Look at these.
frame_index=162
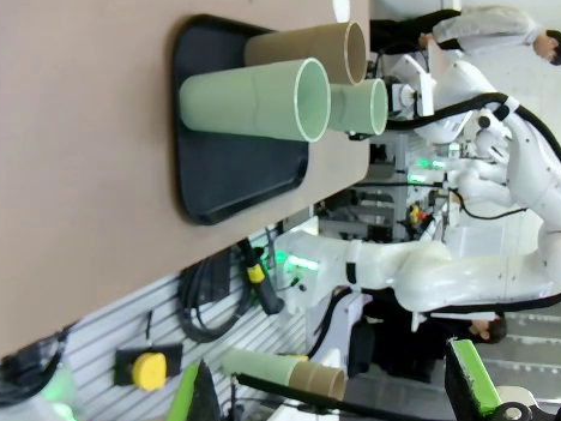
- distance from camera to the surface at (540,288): 828 mm
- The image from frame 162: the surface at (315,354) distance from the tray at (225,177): 773 mm
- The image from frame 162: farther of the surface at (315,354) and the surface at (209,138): the surface at (315,354)
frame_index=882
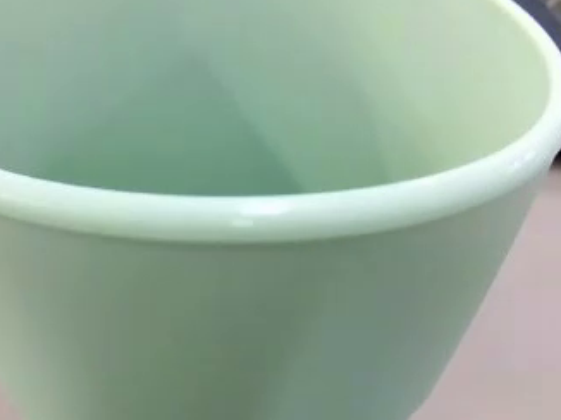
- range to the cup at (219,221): 54 mm
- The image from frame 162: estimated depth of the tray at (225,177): 592 mm
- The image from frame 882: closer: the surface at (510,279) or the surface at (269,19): the surface at (269,19)
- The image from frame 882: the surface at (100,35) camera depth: 110 mm
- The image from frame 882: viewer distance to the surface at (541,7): 583 mm
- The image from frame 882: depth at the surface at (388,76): 112 mm
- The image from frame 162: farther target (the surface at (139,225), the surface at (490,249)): the surface at (490,249)
